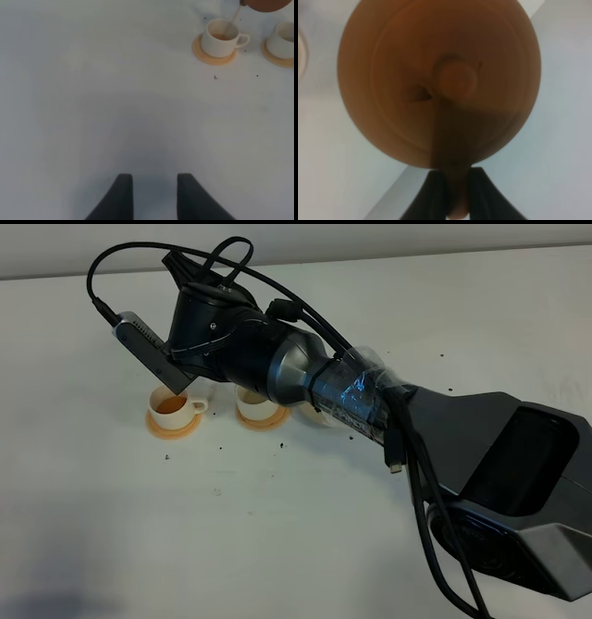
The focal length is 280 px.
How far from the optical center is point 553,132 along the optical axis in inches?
15.63

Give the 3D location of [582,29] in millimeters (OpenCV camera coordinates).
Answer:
(177, -106, 368)

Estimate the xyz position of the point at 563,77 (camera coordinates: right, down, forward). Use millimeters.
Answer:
(158, -45, 380)

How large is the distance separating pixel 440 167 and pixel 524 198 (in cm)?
33.2

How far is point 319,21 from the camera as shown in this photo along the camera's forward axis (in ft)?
0.606

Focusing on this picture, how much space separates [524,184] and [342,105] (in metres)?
0.284

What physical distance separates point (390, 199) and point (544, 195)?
0.231 m

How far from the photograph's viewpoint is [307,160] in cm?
27.1

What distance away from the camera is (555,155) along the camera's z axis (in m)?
0.405

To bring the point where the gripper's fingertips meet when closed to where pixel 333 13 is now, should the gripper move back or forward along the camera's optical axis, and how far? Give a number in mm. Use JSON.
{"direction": "forward", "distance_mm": 67}

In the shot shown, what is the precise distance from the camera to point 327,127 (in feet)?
0.846

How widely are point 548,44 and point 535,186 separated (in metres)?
0.200

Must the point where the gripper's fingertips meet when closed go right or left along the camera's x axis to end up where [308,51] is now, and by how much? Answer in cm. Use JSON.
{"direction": "left", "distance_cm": 9.7}

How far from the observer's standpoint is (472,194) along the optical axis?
0.100 m

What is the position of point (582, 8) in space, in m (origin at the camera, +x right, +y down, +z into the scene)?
(0.175, -0.131, 0.362)

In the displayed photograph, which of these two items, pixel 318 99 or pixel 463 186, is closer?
pixel 463 186

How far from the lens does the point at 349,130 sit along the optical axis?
0.280 metres

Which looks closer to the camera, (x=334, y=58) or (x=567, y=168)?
(x=334, y=58)

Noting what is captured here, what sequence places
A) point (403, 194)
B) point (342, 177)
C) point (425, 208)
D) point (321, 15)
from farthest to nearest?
point (403, 194) > point (342, 177) > point (321, 15) > point (425, 208)

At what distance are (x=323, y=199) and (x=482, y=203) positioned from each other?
1.008 ft

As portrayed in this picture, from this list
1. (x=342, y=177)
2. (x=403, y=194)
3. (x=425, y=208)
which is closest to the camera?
(x=425, y=208)

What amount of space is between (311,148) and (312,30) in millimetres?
123

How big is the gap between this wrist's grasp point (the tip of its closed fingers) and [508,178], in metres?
0.311

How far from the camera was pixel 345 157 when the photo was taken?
1.010 feet

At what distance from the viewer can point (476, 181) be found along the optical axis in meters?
0.101

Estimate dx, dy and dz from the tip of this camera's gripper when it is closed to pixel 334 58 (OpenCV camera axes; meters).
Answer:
(-0.086, -0.069, 0.092)

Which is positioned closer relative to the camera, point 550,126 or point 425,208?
point 425,208
